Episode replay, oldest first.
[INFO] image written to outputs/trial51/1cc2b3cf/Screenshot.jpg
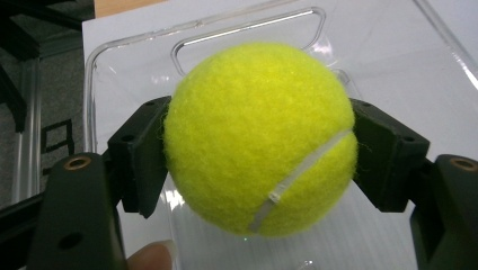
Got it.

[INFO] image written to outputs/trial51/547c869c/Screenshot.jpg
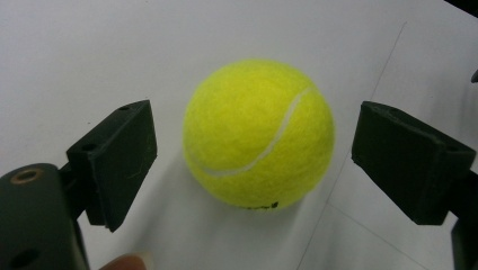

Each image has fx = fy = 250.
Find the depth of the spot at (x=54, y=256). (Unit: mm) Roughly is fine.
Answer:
44 mm
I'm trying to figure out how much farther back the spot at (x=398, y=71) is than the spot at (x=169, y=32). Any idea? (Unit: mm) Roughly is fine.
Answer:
29 mm
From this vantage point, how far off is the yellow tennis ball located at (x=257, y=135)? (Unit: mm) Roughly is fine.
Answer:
80 mm
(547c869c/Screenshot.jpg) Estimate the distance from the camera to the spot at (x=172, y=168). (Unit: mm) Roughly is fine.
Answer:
132 mm
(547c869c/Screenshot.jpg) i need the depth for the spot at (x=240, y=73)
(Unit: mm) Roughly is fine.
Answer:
89 mm
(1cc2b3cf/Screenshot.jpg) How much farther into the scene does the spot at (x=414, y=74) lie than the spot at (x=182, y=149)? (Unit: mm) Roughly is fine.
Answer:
100 mm
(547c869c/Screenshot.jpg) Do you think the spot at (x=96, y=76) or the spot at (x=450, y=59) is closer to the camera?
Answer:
The spot at (x=96, y=76)
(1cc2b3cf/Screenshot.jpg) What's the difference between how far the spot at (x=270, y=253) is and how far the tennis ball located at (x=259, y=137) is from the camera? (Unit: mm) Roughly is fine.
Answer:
73 mm
